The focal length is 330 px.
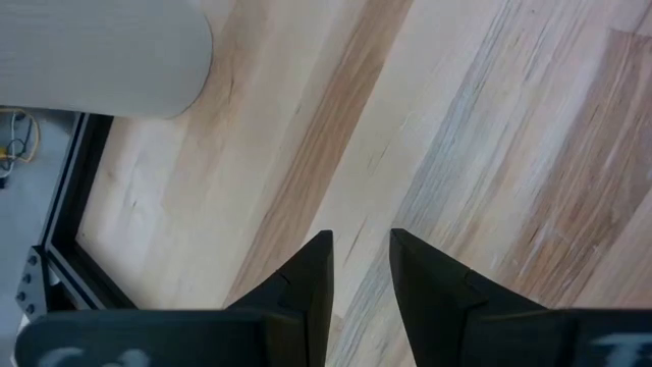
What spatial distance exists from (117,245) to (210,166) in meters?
0.130

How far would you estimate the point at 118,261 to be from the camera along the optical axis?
0.292 m

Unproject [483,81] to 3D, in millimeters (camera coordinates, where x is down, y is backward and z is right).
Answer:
(-52, -162, 76)

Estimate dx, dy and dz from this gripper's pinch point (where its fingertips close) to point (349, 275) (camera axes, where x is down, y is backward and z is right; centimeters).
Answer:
(3.2, -8.1, 0.2)

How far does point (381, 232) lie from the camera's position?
183 mm

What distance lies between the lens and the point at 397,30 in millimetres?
182

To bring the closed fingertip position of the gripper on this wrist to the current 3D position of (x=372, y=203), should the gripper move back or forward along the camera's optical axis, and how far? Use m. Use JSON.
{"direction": "forward", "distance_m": 0.077}

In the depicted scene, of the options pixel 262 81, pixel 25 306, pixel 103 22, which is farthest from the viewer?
pixel 25 306

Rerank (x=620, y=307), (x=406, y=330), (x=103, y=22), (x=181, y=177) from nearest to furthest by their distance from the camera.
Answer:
(x=406, y=330)
(x=620, y=307)
(x=103, y=22)
(x=181, y=177)

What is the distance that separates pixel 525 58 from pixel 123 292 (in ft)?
1.113

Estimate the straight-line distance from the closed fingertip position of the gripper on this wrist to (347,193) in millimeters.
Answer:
85

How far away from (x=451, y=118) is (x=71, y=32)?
0.198 metres

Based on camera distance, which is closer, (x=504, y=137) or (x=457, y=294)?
(x=457, y=294)

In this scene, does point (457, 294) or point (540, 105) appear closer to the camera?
point (457, 294)

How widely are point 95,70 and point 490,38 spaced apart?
214mm

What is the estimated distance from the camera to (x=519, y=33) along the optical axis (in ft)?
0.510

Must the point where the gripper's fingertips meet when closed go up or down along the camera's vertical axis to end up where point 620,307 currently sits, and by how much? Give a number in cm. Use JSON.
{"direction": "down", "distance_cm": 3.2}

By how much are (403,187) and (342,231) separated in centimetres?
4.4

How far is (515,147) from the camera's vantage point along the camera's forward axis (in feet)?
0.508

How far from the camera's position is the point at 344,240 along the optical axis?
193 millimetres

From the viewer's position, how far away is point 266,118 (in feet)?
0.727

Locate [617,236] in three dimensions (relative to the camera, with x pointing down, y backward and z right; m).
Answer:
(0.020, -0.137, 0.121)

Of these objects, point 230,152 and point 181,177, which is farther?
point 181,177

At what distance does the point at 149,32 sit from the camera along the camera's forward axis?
0.199 metres

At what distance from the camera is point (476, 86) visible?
0.536ft

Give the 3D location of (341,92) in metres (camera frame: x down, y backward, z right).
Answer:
(-0.057, -0.197, 0.008)

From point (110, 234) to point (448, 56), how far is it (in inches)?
12.27
